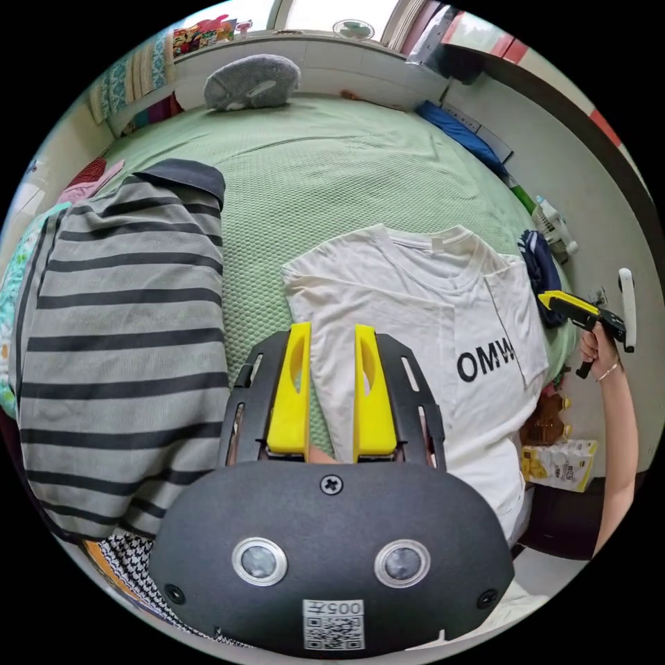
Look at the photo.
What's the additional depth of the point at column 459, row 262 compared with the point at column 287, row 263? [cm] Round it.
6
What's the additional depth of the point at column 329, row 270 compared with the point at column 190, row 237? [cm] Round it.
12
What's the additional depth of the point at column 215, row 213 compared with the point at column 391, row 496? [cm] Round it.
15
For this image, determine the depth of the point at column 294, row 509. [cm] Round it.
4
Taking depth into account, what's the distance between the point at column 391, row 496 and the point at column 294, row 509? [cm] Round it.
3
